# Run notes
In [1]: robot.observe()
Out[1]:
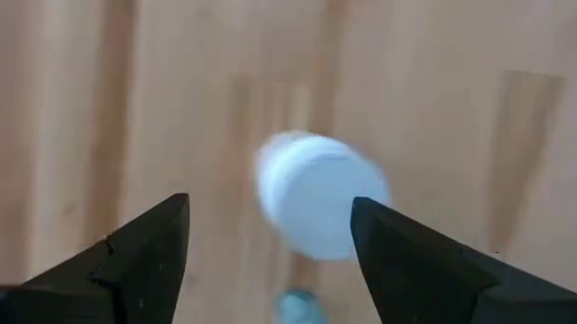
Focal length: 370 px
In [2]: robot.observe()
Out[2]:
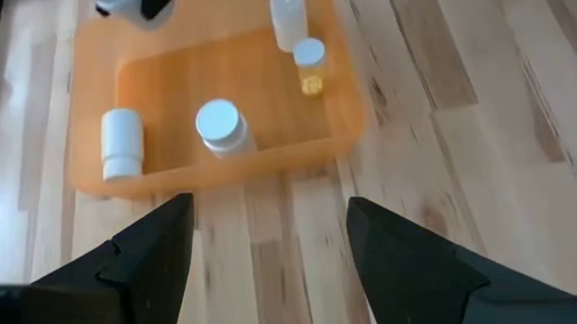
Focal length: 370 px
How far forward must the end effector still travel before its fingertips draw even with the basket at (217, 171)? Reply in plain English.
That'd be 202 mm.

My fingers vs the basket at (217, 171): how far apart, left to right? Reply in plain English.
About 33 mm left, I think.

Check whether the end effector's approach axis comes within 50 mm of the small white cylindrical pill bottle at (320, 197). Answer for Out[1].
yes

